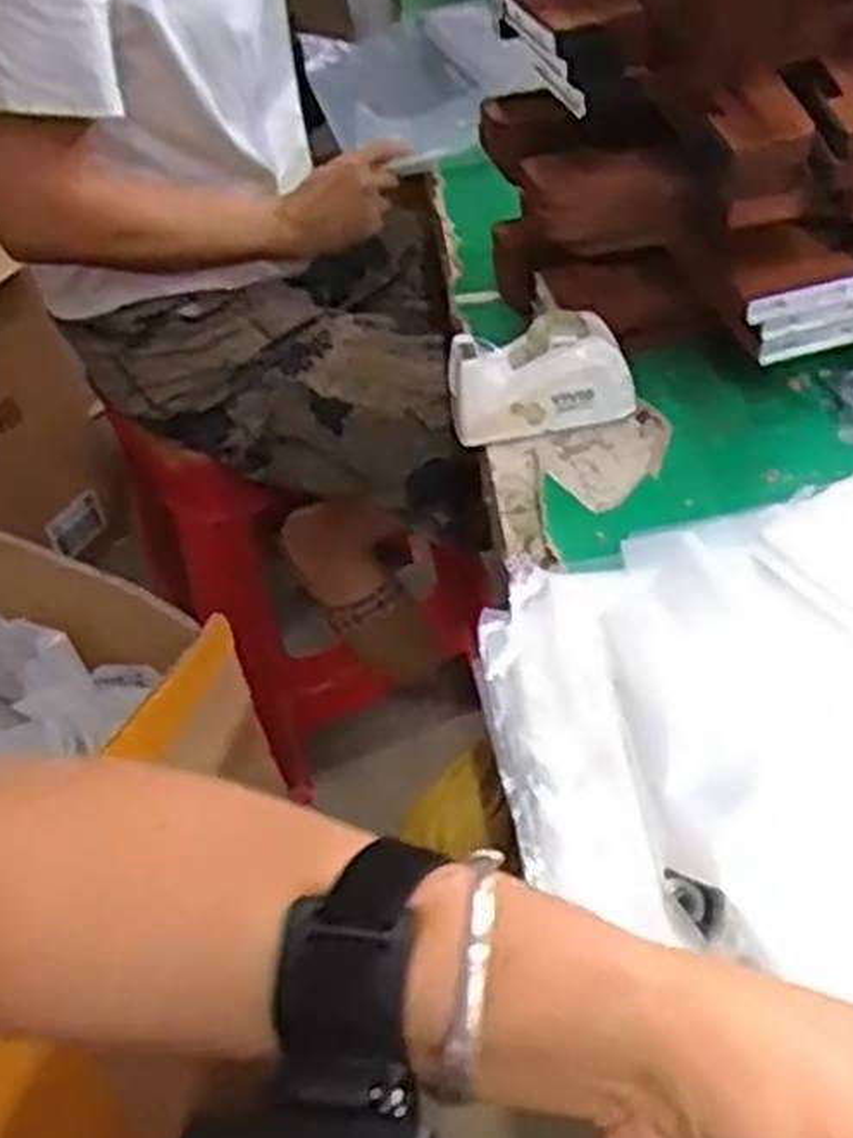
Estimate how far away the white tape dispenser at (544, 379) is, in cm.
75.1
